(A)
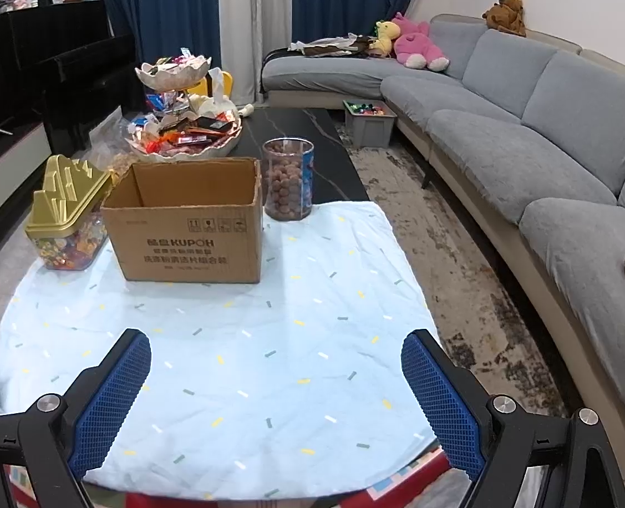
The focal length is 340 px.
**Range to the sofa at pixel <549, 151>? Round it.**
I'd say 43 in.

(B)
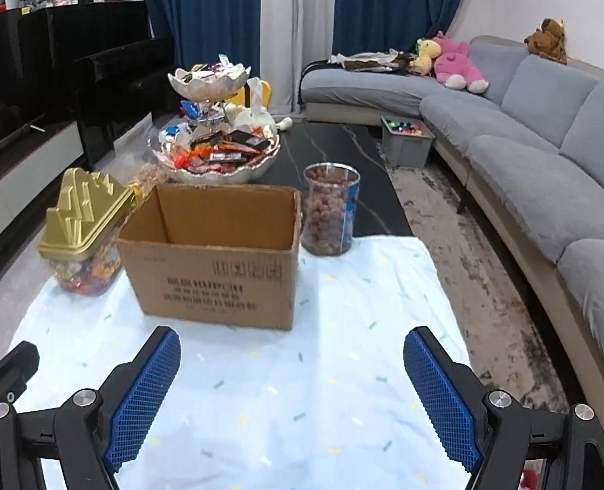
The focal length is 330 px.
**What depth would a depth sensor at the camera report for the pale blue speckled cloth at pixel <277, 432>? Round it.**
14 in or so.

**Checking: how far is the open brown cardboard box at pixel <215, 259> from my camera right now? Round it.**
Maybe 15 in.

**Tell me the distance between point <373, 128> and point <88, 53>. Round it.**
Around 79 in, point to point.

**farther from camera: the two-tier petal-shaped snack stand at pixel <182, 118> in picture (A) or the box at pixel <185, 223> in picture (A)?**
The two-tier petal-shaped snack stand, it's more distant.

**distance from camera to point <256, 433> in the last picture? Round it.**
The camera is 14 in from point <256, 433> in the last picture.

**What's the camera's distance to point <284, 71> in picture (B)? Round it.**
Close to 96 in.

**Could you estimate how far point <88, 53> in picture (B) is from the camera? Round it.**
It's about 64 in away.

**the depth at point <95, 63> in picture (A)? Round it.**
I'd estimate 65 in.

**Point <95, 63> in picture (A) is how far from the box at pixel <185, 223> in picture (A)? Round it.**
Somewhere around 83 in.

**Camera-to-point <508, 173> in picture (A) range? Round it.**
Looks like 36 in.

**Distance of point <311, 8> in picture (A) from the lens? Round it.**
I'd say 90 in.

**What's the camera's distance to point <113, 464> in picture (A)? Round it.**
About 12 in.

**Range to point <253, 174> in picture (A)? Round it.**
The depth is 22 in.

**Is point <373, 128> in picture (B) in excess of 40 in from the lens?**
Yes.

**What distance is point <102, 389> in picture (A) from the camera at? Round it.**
It's about 3 in away.

